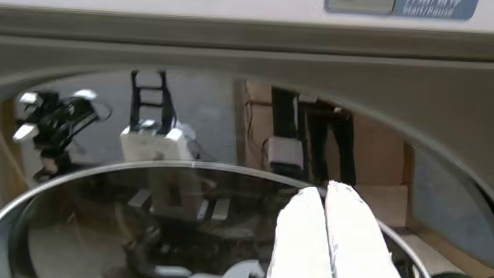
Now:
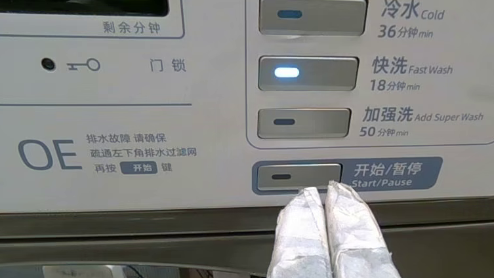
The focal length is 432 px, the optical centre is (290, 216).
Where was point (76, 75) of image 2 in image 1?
out of view
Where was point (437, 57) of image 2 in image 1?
out of view
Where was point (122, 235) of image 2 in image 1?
[219, 41]
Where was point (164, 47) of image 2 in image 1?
out of view
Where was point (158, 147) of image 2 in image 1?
out of view
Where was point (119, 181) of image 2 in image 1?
out of view
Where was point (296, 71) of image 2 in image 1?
out of view
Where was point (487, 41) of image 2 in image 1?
out of view
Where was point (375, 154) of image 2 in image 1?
out of view
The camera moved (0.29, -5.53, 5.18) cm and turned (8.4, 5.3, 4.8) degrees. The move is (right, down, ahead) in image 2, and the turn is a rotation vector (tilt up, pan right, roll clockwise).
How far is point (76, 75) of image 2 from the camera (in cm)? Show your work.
In image 1: out of view, so can't triangulate
Depth by eye ≈ 12.0 cm
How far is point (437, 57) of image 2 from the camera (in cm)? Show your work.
In image 1: out of view, so can't triangulate
Depth by eye ≈ 13.1 cm
